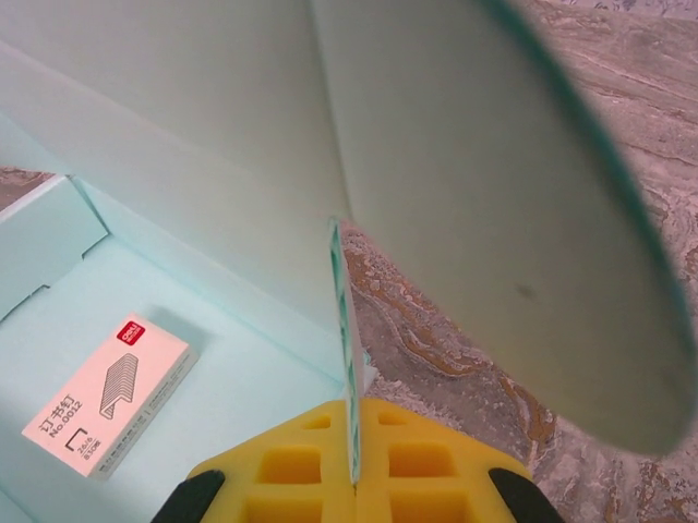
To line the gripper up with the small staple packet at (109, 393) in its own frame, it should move 90 millimetres to the left and 39 millimetres down.
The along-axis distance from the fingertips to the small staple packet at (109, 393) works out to 52 millimetres.
